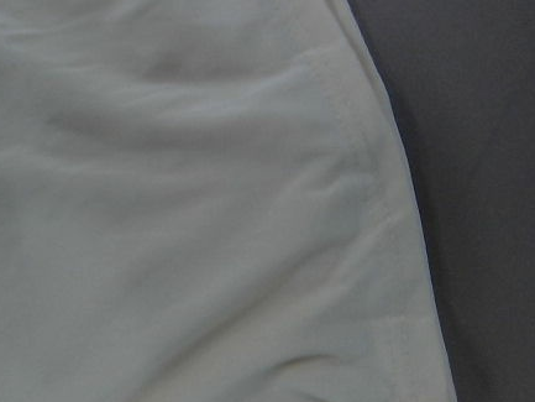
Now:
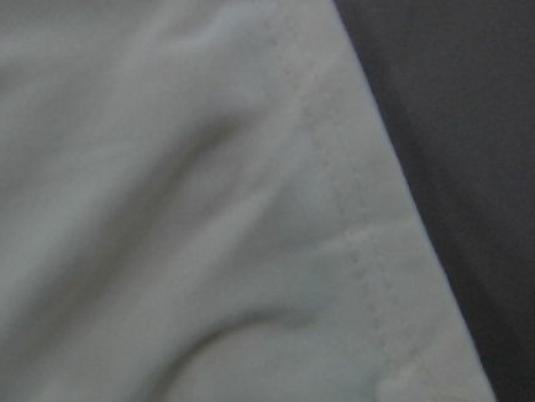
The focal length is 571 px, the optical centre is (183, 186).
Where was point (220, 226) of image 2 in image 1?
[315, 299]
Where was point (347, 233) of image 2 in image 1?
[388, 318]
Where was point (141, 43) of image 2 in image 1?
[289, 187]
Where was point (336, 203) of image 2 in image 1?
[385, 300]
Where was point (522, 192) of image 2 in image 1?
[500, 316]
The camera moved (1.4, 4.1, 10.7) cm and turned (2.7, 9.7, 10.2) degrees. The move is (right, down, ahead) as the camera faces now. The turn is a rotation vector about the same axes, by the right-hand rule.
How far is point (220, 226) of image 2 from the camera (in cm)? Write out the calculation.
In image 1: (315, 299)
Lens distortion: small
Without the rotation = (315, 299) rotated by (-2.7, -9.7, -10.2) degrees = (237, 307)
Shift in y = 307 − 226 = 81 px
Pixels from centre = 307 − 186 = 121 px
Depth = (focal length × move down − pixels from centre × move ahead) ÷ shift = (571 × 4.1 − 121 × 10.7) ÷ 81 = (2341.1 − 1294.7) ÷ 81 = 1046.4 ÷ 81 = 12.9 cm
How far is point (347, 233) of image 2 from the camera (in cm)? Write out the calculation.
In image 1: (388, 318)
Lens distortion: small
Without the rotation = (388, 318) rotated by (-2.7, -9.7, -10.2) degrees = (307, 311)
Shift in y = 311 − 233 = 78 px
Pixels from centre = 311 − 186 = 125 px
Depth = (focal length × move down − pixels from centre × move ahead) ÷ shift = (571 × 4.1 − 125 × 10.7) ÷ 78 = (2341.1 − 1337.5) ÷ 78 = 1003.6 ÷ 78 = 12.9 cm
